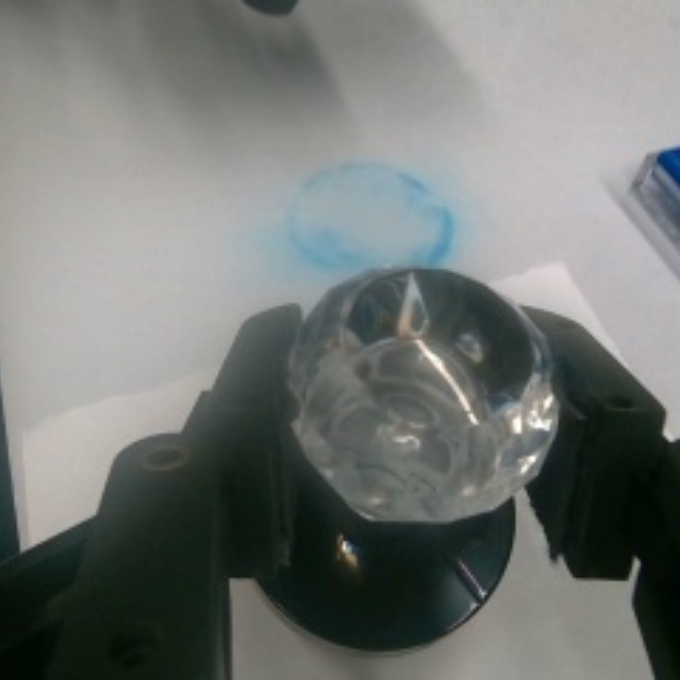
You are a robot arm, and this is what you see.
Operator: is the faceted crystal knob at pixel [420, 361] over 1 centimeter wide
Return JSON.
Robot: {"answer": true}
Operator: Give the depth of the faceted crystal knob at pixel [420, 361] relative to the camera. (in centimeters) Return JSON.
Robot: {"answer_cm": 8.6}
